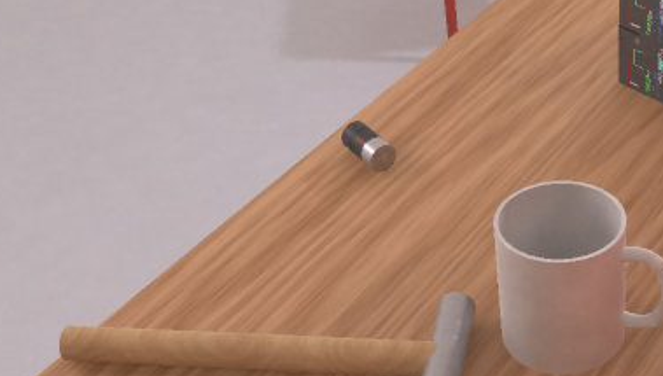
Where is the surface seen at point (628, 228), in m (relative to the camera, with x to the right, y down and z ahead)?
(0.233, 0.031, 0.878)

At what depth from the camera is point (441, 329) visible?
781 mm

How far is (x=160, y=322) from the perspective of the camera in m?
0.872

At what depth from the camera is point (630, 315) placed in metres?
0.759

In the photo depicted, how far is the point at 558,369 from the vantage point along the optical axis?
0.762 meters

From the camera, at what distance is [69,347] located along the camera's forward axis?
0.835 metres

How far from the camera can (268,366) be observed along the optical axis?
799mm

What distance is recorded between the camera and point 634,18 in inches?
39.23

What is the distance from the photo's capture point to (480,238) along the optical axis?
89.6 cm

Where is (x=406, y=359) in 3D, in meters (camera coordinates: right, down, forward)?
(0.050, 0.116, 0.769)

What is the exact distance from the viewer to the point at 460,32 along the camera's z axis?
3.842 feet
